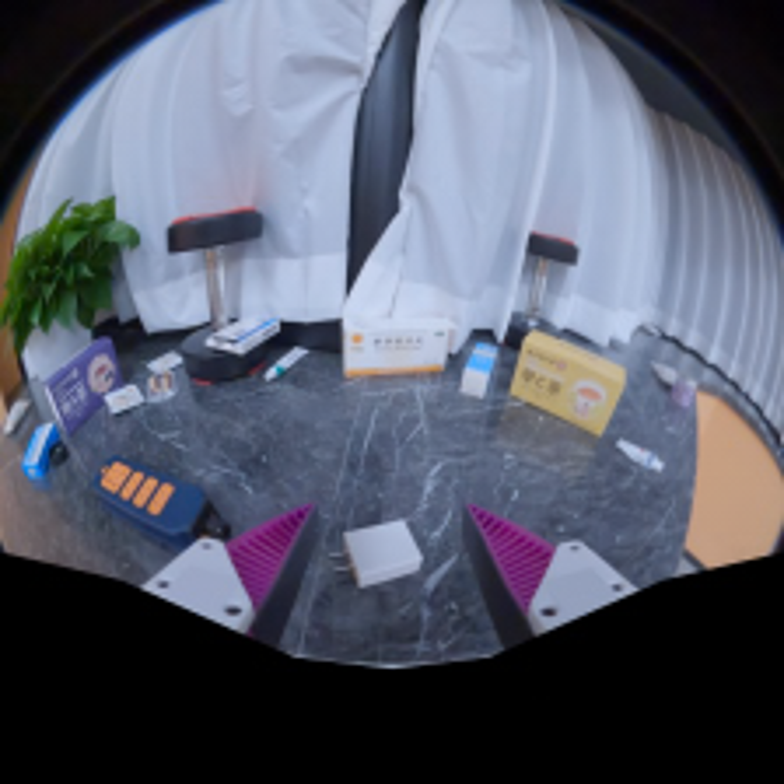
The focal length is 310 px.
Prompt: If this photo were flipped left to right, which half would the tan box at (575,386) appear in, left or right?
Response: Left

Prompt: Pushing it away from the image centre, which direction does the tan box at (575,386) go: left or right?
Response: Right

